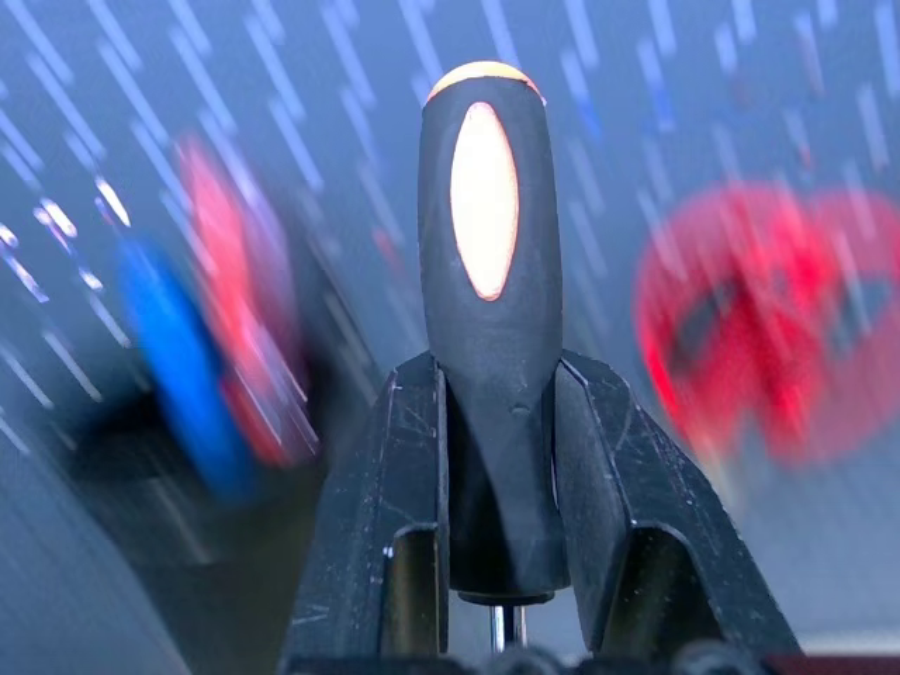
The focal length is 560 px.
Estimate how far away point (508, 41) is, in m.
0.18
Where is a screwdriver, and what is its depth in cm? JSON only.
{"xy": [485, 241], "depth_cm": 8.6}
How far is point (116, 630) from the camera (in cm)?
34.6
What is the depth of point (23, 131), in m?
0.20
